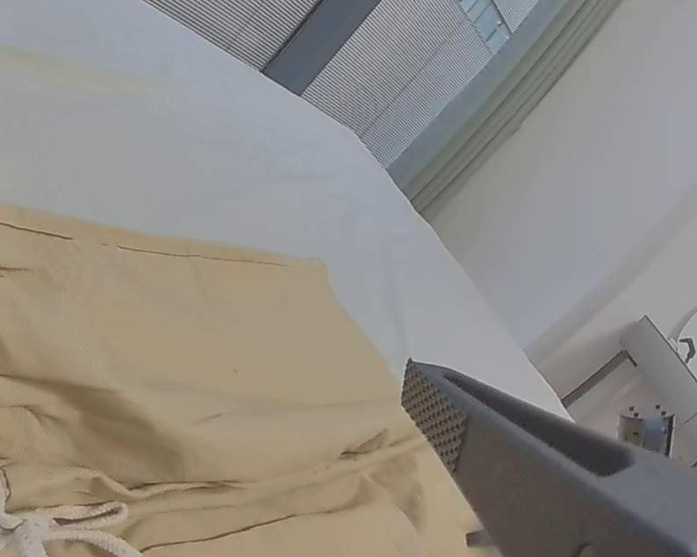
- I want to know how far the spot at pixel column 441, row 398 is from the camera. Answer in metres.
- 0.099 m from the camera.
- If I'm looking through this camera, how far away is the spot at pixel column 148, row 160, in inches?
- The depth is 16.1 in.
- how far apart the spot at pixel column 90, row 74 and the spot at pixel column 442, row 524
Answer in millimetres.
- Approximately 583 mm.
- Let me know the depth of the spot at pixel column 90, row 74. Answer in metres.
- That's 0.417 m.
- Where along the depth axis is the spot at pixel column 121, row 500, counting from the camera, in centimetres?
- Its depth is about 18.1 cm.
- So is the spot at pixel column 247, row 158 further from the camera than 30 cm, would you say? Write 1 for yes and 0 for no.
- 1
